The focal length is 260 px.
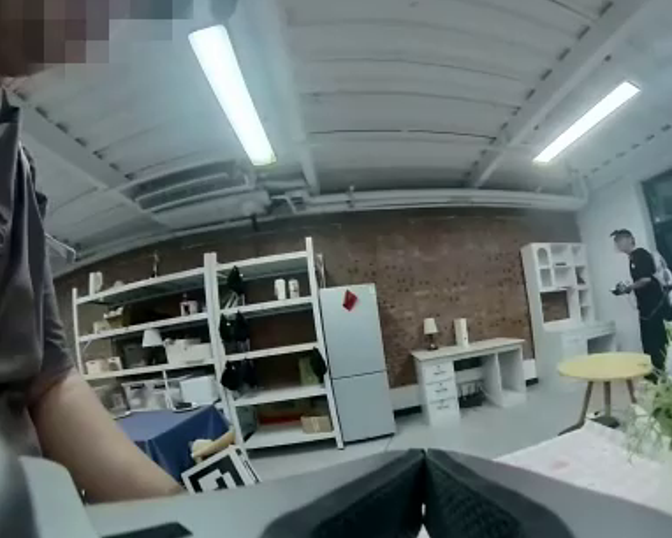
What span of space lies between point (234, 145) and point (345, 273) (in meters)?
1.77

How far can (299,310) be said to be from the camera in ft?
10.08

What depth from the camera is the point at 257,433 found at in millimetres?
2545

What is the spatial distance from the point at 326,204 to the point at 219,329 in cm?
169.2

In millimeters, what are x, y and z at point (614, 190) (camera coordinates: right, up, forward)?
(3592, 1330, 2348)

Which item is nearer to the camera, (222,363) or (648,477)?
(648,477)

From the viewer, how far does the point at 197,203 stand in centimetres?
290.3

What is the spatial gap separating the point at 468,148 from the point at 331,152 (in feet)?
4.86

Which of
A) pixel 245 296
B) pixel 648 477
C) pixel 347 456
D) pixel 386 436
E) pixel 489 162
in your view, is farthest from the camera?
pixel 245 296

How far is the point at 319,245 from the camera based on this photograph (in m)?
3.35

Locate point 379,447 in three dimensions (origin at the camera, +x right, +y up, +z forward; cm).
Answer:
(30.6, -160.3, 206.0)

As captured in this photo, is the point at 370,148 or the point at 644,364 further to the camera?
the point at 370,148

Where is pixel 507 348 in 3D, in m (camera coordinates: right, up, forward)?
(1.774, -0.811, 2.298)

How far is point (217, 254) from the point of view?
343.5 cm

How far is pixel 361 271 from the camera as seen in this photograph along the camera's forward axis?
3.22 metres

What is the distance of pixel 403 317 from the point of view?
3.04m

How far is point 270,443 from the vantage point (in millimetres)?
2291

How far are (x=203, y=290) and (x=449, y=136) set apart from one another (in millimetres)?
3226

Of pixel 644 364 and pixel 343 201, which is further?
pixel 343 201

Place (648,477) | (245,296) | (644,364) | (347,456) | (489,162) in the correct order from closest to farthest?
(648,477), (644,364), (347,456), (489,162), (245,296)

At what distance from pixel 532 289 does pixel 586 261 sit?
3.585ft

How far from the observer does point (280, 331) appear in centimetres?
304.1

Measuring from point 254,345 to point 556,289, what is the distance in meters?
3.80
